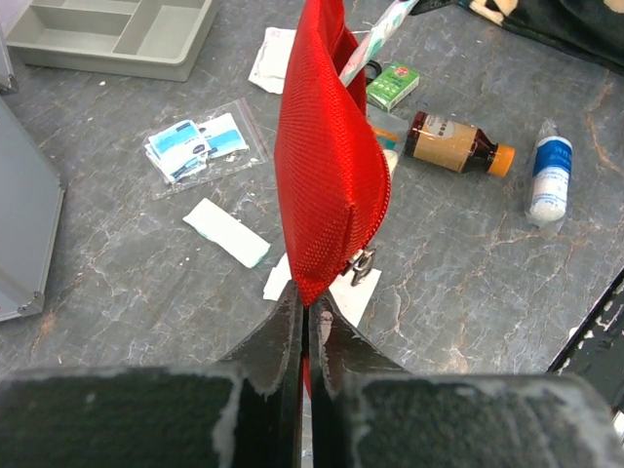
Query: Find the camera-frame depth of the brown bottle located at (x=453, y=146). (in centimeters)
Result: approx. 39.2 centimeters
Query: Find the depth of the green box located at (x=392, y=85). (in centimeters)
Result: approx. 45.4 centimeters
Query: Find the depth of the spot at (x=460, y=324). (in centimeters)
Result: approx. 35.8 centimeters
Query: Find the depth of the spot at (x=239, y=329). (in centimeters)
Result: approx. 36.5 centimeters
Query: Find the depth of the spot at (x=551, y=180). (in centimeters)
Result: approx. 38.0 centimeters
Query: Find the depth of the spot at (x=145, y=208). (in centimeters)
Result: approx. 42.3 centimeters
